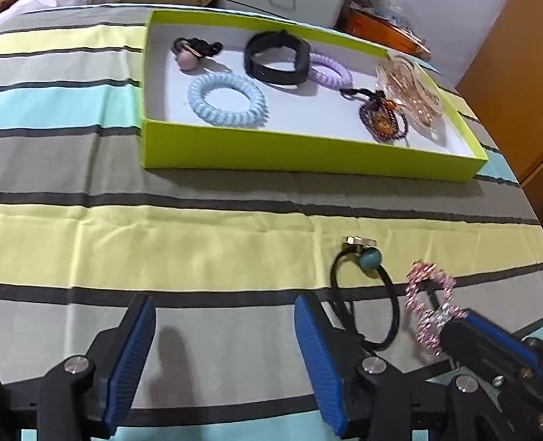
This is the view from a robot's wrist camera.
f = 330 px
* **farther object (the spot at pixel 21,293 | the spot at pixel 178,217):** the spot at pixel 178,217
* **depth to the spot at pixel 213,320:** 14 cm
* **dist the spot at pixel 213,320 to the spot at pixel 178,217:** 5 cm
* **farther target (the spot at pixel 213,431, the spot at pixel 146,202):** the spot at pixel 146,202
* **camera depth of the spot at pixel 164,438:** 11 cm
* **the spot at pixel 241,122 z distance from camera:** 20 cm
